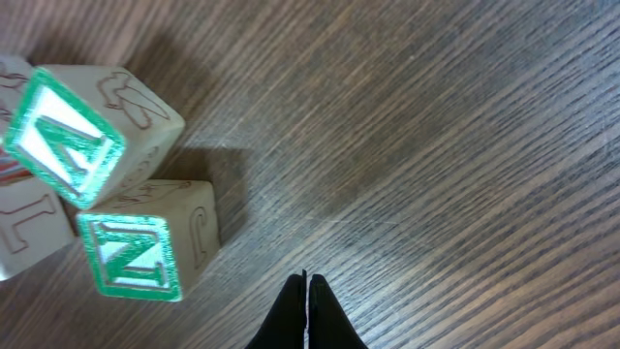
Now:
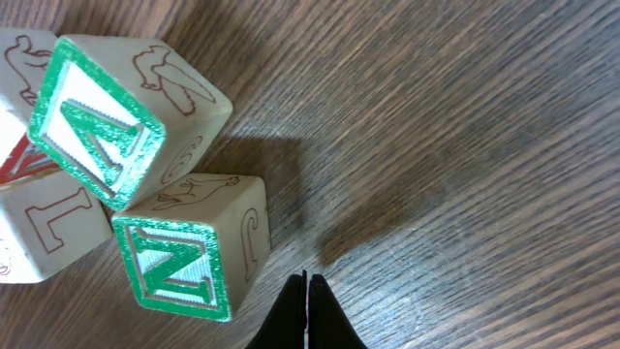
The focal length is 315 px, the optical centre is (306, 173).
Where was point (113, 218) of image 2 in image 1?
[78, 216]
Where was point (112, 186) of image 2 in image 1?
[78, 188]
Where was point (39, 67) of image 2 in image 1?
[11, 88]
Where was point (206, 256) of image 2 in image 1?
[159, 244]
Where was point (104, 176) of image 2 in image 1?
[71, 180]
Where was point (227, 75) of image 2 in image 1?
[179, 96]
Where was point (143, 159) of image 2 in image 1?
[106, 164]
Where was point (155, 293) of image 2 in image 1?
[115, 281]
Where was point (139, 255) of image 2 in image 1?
[101, 247]
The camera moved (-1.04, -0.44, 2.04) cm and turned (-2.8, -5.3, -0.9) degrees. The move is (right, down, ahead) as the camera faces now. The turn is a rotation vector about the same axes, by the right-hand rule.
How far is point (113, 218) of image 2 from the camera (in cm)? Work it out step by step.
In image 1: (78, 216)
Lens distortion: small
With the camera's turn undone = (78, 216) rotated by (2.8, 5.3, 0.9) degrees = (120, 195)
Shift in y = 195 − 218 = -23 px
Pixels from centre = 195 − 173 = 22 px
Depth = (focal length × move down − pixels from centre × move ahead) / shift = (315 × (-0.44) − 22 × 2.04) / (-23) = (-138.6 − 44.88) / (-23) = -183.48 / (-23) = 8.0 cm
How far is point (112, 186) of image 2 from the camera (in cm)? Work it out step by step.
In image 1: (78, 188)
Lens distortion: small
With the camera's turn undone = (78, 188) rotated by (2.8, 5.3, 0.9) degrees = (120, 169)
Shift in y = 169 − 186 = -17 px
Pixels from centre = 169 − 173 = -4 px
Depth = (focal length × move down − pixels from centre × move ahead) / shift = (315 × (-0.44) − (-4) × 2.04) / (-17) = (-138.6 − (-8.16)) / (-17) = -130.44 / (-17) = 7.7 cm
